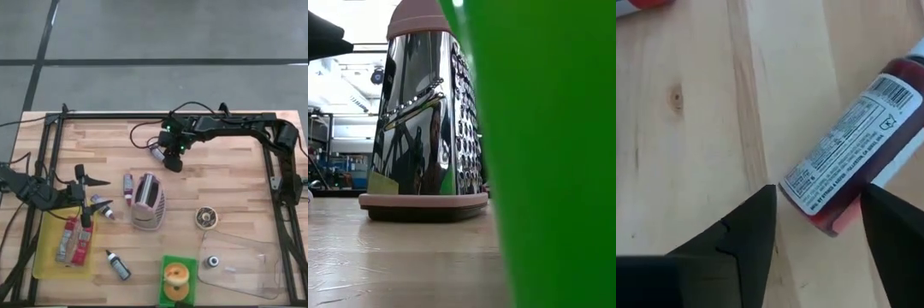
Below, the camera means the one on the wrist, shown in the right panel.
(1) find the forward offset of the small red bottle near x=873, y=136 from the fingertips along the gripper's axis
[mm]
Solution: 5 millimeters
(2) In order to align with the small red bottle near x=873, y=136, should the arm translate left or right?
Solution: right
(3) In the wrist-mounted camera's picture, how far above or below the tool's aim does the small red bottle near x=873, y=136 appear? [mm]
Solution: up by 24 millimeters
